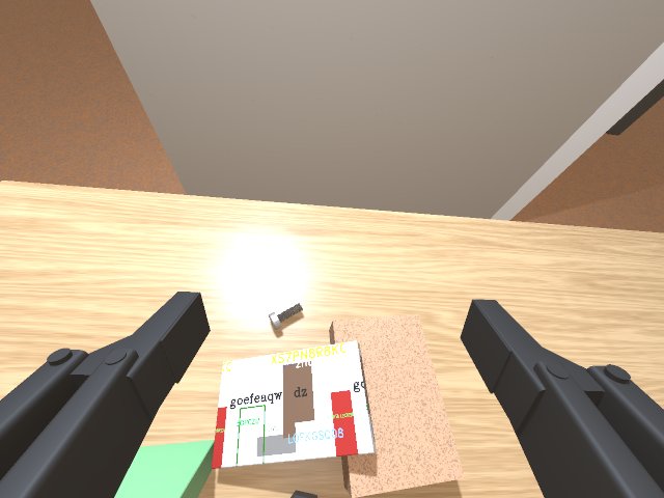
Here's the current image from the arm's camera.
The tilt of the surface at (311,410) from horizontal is 20 degrees.
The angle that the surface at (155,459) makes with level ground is 70 degrees.
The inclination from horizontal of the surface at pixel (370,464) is 0 degrees.
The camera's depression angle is 57 degrees.
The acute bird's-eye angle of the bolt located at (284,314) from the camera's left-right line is 33 degrees.
